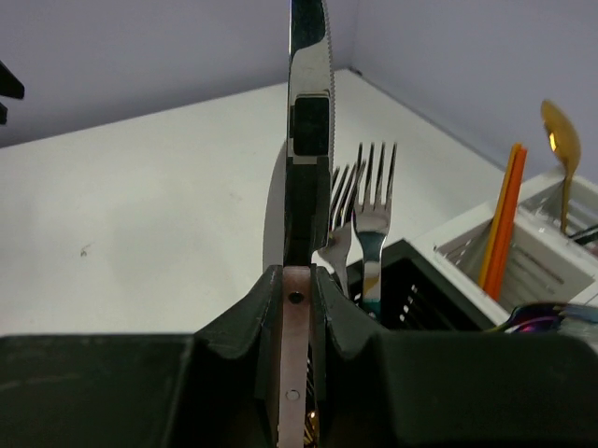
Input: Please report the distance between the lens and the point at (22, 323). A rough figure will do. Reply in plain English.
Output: It's about 0.35 metres away.
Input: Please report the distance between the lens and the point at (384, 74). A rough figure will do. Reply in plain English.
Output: It's about 0.75 metres away.
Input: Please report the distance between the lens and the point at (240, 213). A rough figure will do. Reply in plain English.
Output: It's about 0.47 metres away.
